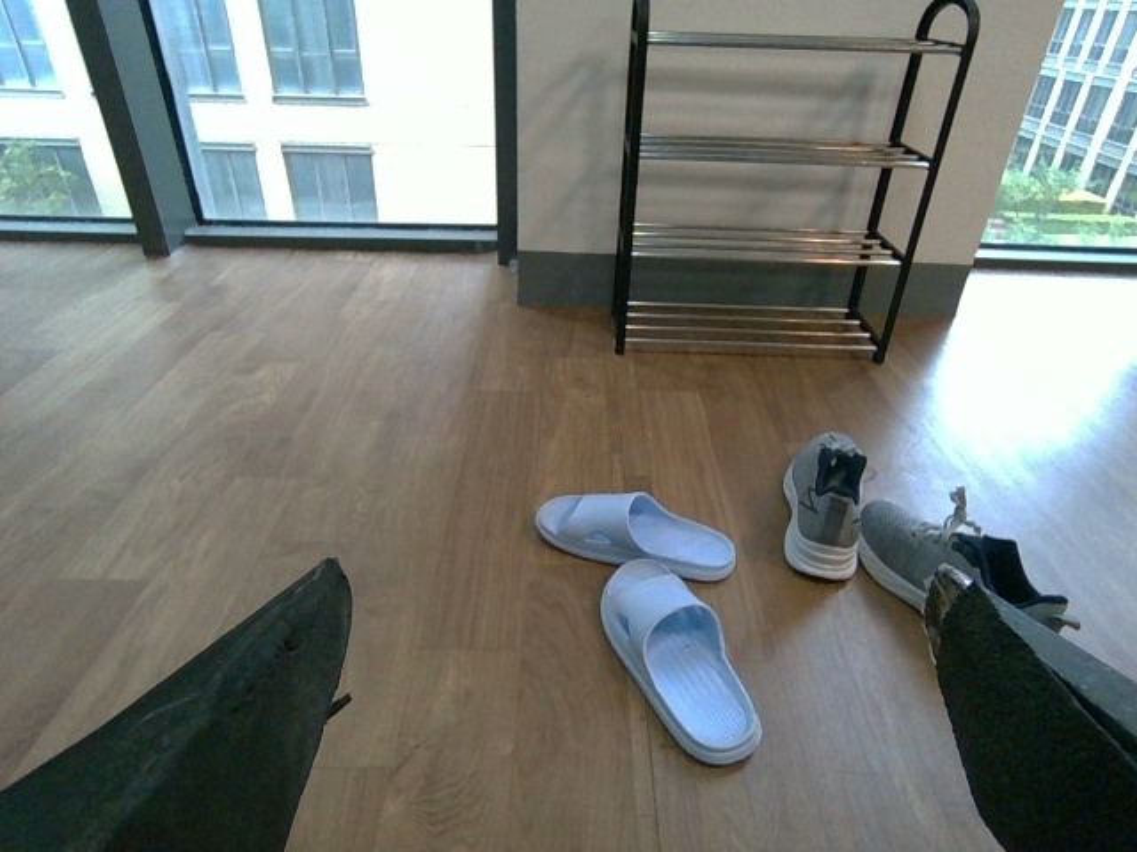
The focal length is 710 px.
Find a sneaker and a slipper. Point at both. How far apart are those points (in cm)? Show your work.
Sneaker: at (823, 478), depth: about 81.0 cm
Slipper: at (665, 634), depth: about 70.8 cm
Difference in the image plane: about 24.6 cm
Depth difference = 81.0 - 70.8 = 10.2 cm
Straight-line distance = sqrt(difference in the image plane^2 + depth difference^2) = sqrt(24.6^2 + 10.2^2) = 26.6 cm
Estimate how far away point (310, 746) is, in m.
0.089
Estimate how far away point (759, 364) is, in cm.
127.7
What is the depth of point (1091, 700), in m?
0.072
